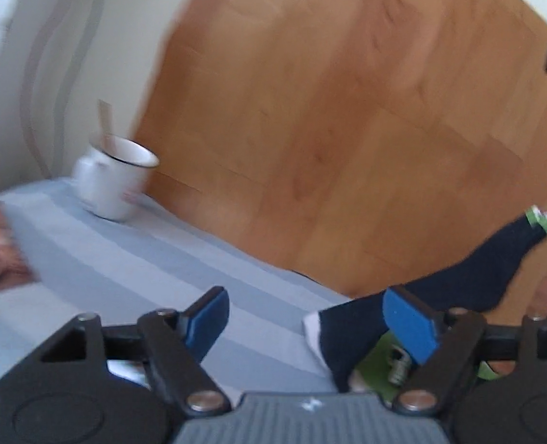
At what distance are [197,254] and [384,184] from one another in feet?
1.01

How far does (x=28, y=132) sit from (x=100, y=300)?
358mm

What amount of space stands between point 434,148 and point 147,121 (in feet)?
1.54

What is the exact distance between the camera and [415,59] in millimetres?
479

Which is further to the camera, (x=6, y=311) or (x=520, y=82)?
(x=520, y=82)

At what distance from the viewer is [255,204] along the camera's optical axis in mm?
584

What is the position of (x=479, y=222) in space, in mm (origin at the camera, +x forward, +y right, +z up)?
(556, 356, -2)

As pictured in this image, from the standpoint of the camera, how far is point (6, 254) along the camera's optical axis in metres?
0.25

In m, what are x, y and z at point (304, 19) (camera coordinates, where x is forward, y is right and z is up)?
(0.478, 0.040, 0.302)

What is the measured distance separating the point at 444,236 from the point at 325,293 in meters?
0.23

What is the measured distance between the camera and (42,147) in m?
0.51

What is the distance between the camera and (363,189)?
0.56 meters

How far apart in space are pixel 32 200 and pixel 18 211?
0.105ft

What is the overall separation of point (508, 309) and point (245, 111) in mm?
609

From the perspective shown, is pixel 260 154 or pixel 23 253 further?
pixel 260 154

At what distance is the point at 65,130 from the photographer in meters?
0.55

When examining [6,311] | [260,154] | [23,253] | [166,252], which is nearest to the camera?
[6,311]

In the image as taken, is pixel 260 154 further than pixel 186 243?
Yes

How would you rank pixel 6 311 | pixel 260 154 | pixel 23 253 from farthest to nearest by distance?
pixel 260 154 > pixel 23 253 > pixel 6 311

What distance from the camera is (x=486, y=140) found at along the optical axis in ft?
1.67

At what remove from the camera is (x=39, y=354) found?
0.231ft

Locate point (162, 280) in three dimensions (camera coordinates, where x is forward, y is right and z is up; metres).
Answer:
(0.371, -0.120, -0.062)

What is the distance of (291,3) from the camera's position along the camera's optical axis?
47.2cm
